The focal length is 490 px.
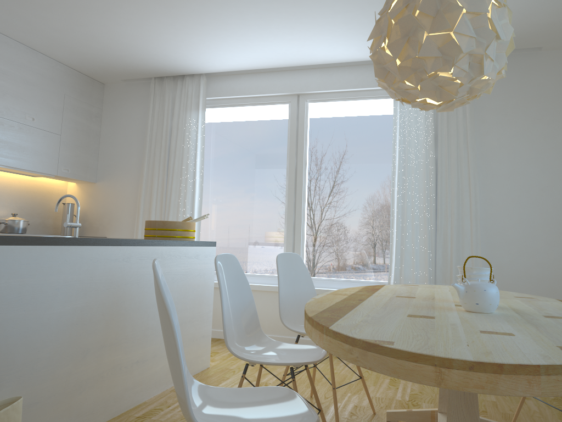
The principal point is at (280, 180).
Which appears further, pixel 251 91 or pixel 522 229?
pixel 251 91

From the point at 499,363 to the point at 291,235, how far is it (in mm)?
3770

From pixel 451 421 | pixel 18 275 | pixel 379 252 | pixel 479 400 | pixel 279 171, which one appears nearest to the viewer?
pixel 451 421

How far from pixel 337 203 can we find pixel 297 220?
16.8 inches

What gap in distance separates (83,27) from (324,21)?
80.1 inches

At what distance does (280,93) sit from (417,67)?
2984mm

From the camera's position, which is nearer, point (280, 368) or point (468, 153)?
point (280, 368)

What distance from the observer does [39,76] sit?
4708 millimetres

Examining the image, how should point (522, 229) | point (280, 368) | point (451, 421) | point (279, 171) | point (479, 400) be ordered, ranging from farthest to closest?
point (279, 171), point (522, 229), point (280, 368), point (479, 400), point (451, 421)

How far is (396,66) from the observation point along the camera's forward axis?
2097 millimetres

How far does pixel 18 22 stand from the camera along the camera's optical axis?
4054mm

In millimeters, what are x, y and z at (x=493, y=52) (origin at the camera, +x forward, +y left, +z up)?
(2012, -879, 529)

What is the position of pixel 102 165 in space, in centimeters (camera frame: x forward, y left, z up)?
(548, 201, 17)

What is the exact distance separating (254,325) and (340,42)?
271 centimetres

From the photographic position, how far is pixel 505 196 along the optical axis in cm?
419

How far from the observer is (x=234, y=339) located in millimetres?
2174

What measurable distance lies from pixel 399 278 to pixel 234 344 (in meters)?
2.47

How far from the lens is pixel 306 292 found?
10.1 feet

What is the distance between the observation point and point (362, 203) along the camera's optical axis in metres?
4.64

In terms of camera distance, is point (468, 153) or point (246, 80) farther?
point (246, 80)

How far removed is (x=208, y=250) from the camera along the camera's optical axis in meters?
3.70

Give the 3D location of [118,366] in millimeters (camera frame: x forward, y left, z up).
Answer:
(2647, 884, -1015)

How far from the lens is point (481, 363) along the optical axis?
104cm
